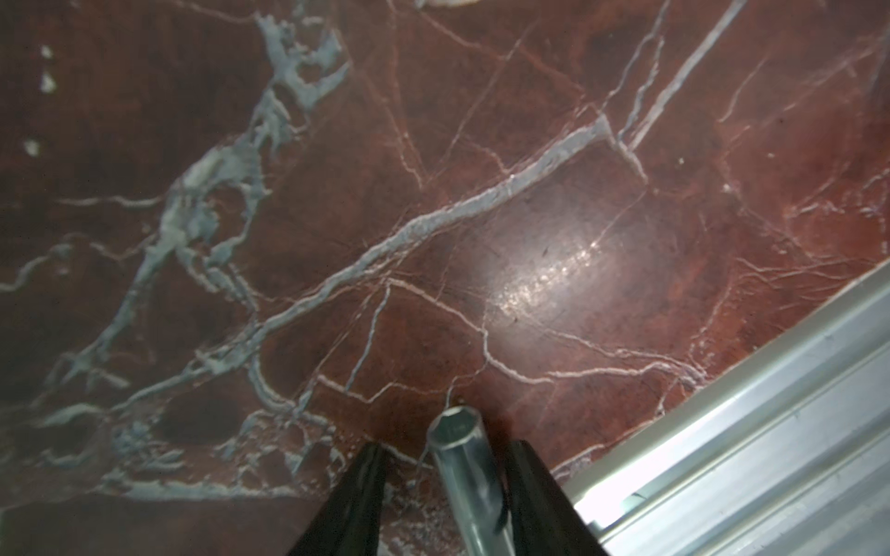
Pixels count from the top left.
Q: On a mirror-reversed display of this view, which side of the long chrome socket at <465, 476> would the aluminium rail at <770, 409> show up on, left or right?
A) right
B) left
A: B
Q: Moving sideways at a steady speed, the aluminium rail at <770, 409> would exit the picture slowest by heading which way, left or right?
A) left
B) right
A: A
